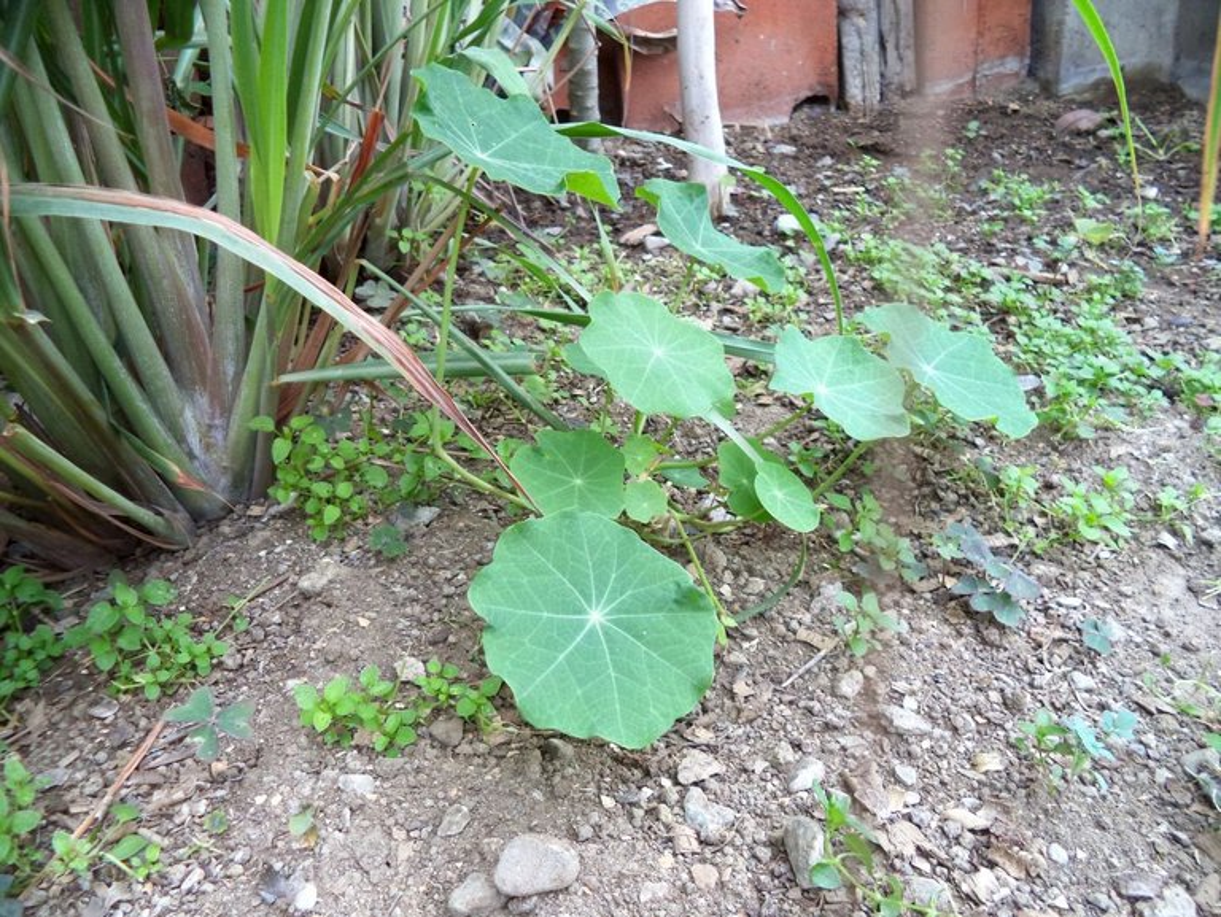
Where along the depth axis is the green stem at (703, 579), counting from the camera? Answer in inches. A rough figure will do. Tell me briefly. Estimated at 24 inches.
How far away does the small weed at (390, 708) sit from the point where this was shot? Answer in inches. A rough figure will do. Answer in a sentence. It's 24 inches away.
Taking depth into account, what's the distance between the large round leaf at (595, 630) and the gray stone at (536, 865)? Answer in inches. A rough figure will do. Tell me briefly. roughly 4 inches
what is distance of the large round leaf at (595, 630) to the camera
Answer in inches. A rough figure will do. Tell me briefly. Somewhere near 22 inches.
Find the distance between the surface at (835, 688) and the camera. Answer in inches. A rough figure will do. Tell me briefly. Roughly 25 inches.
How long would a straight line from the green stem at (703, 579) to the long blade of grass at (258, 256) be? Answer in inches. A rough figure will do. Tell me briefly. Roughly 10 inches in a straight line.
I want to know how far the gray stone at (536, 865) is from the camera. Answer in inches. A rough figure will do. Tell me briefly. Roughly 21 inches from the viewpoint.
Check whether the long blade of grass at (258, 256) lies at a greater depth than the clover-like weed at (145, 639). No.
